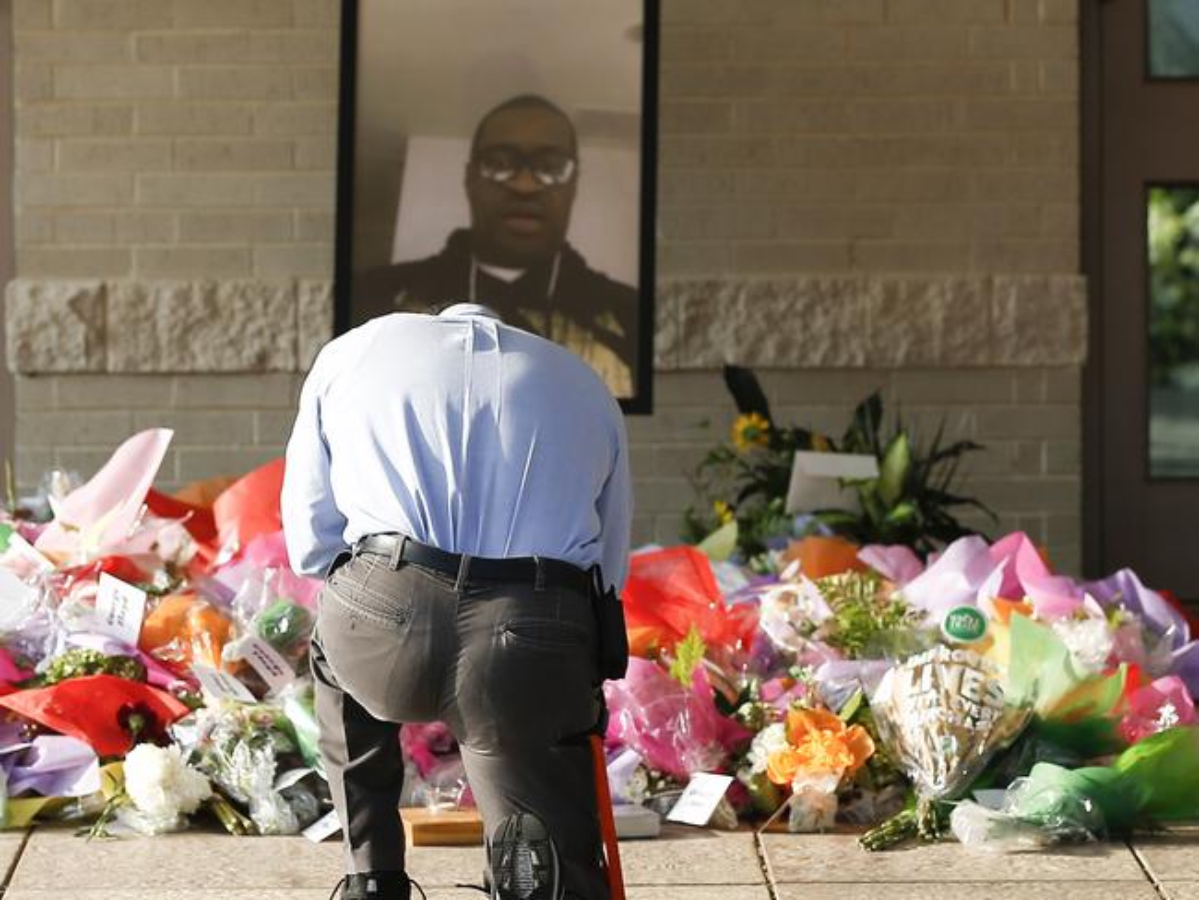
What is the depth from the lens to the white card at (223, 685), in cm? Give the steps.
Opposite edges: (191, 666), (256, 701)
Physical size across the view ≈ 17.9 cm
Size in the image = √((256 - 191)² + (701 - 666)²) = 74 px
Focal length ≈ 4370 px
Distance from the camera = focal length · physical size / size in the image = 4370 · 17.9 / 74 = 1057.1 cm
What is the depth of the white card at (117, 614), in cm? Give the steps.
Opposite edges: (100, 573), (135, 646)
Physical size across the view ≈ 20.5 cm
Size in the image = √((135 - 100)² + (646 - 573)²) = 81 px
Distance from the camera = focal length · physical size / size in the image = 4370 · 20.5 / 81 = 1106.0 cm
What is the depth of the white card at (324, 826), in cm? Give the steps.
Opposite edges: (303, 837), (337, 814)
Physical size across the view ≈ 9.4 cm
Size in the image = √((337 - 303)² + (837 - 814)²) = 41 px
Distance from the camera = focal length · physical size / size in the image = 4370 · 9.4 / 41 = 1001.9 cm
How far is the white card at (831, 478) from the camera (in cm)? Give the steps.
Opposite edges: (790, 475), (878, 475)
Physical size across the view ≈ 28.0 cm
Size in the image = 878 - 790 = 88 px
Distance from the camera = focal length · physical size / size in the image = 4370 · 28.0 / 88 = 1390.5 cm
